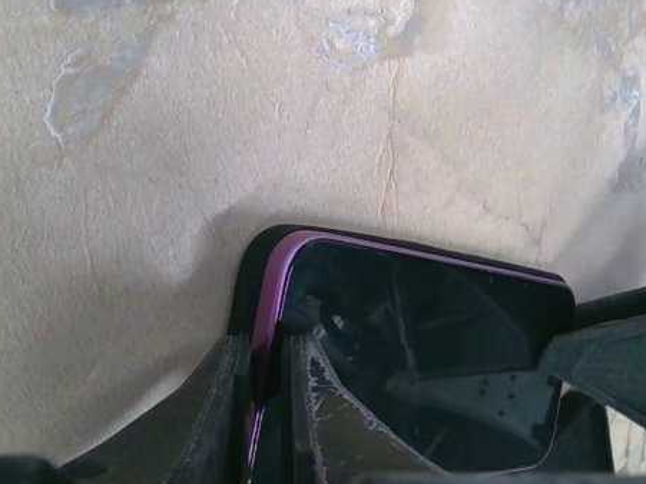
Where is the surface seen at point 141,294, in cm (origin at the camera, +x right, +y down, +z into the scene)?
(-4.4, 1.2, 14.6)

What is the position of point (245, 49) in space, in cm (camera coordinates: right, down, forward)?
(-2.0, -4.9, 15.5)

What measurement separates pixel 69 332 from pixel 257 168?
0.06 metres

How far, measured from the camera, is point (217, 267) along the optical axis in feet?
0.52

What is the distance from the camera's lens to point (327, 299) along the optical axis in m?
0.16

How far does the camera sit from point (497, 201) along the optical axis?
8.95 inches

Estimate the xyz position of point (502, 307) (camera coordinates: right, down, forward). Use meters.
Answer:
(0.060, 0.022, 0.209)

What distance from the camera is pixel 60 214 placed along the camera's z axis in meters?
0.13

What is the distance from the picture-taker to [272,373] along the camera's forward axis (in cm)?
14.8

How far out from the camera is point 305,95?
168mm

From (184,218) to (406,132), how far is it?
7.9 centimetres

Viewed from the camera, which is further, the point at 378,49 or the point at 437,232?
the point at 437,232

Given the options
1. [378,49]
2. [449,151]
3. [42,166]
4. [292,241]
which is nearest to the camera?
[42,166]

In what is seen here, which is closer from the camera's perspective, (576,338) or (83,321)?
(83,321)

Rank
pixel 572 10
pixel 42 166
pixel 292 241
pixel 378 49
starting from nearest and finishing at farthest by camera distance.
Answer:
pixel 42 166, pixel 292 241, pixel 378 49, pixel 572 10

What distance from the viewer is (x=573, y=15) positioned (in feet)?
0.79

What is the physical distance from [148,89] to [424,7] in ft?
0.31

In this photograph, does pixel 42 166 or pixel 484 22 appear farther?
pixel 484 22

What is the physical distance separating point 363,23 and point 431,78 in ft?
0.11

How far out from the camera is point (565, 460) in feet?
0.90

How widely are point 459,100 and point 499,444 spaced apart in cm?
12.0

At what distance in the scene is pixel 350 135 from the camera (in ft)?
0.59

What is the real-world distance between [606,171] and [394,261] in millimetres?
147
